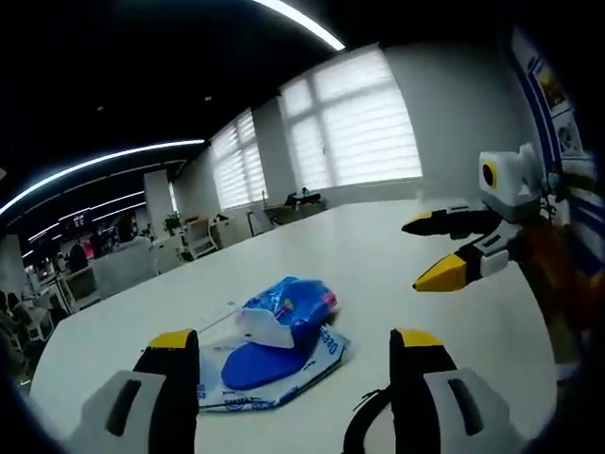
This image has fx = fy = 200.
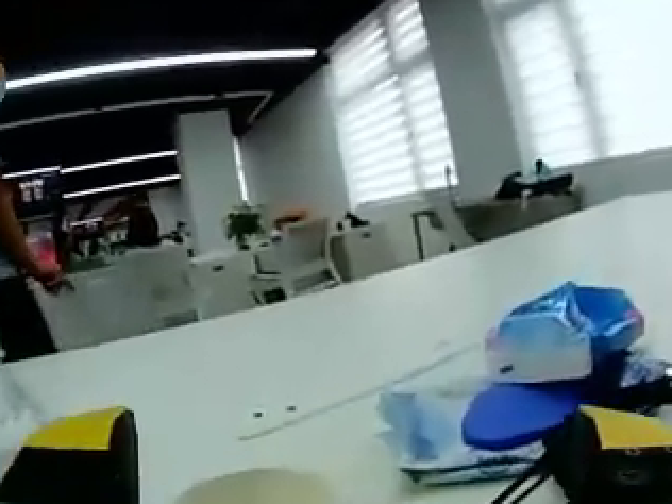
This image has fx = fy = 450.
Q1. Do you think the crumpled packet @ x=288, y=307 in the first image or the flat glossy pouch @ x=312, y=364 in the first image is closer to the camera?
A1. The flat glossy pouch

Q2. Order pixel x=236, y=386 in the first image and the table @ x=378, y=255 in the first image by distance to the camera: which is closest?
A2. Pixel x=236, y=386 in the first image

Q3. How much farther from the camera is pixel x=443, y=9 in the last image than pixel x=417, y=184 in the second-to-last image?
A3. 1314 mm

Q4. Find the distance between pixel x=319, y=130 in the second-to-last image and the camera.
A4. About 2298 mm

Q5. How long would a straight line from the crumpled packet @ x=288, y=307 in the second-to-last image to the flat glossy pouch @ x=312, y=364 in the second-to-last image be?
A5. About 85 mm

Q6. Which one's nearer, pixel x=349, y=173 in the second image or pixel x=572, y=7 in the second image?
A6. Pixel x=572, y=7 in the second image

